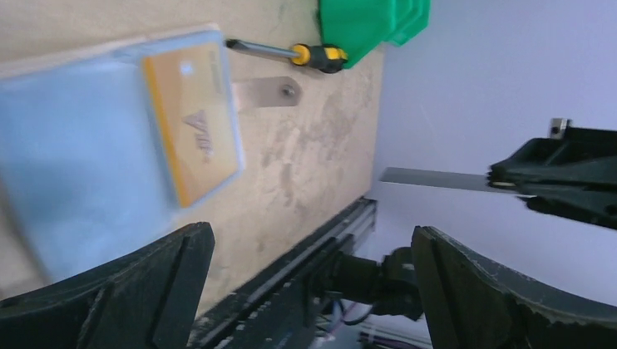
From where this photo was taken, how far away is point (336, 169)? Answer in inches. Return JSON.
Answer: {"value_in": 20.1}
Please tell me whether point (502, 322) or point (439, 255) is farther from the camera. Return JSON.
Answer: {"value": "point (439, 255)"}
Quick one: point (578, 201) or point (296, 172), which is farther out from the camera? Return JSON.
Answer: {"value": "point (296, 172)"}
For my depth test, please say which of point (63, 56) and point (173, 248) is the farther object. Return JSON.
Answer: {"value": "point (63, 56)"}
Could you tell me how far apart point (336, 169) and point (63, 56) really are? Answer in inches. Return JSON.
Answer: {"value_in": 15.3}
